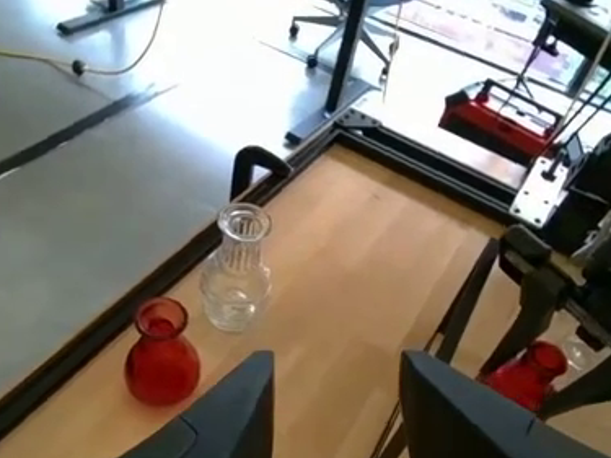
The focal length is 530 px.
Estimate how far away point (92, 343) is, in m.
0.51
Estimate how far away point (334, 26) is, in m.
3.02
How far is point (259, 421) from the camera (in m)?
0.08
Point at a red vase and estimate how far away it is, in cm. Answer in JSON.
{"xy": [163, 356], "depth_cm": 45.3}
